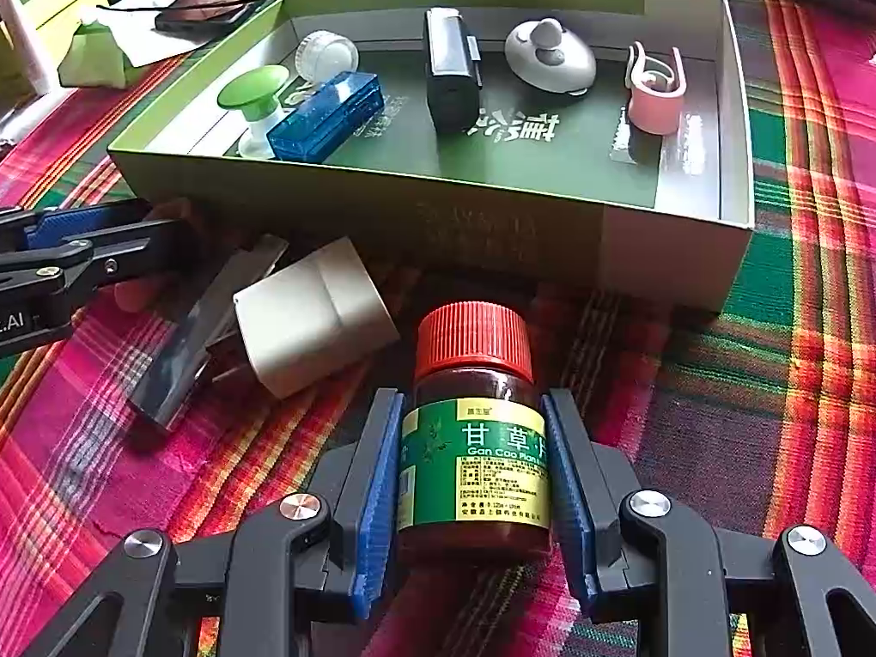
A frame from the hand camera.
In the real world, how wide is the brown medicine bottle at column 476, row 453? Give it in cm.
Around 3 cm
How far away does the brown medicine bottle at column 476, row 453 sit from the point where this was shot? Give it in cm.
Around 10 cm
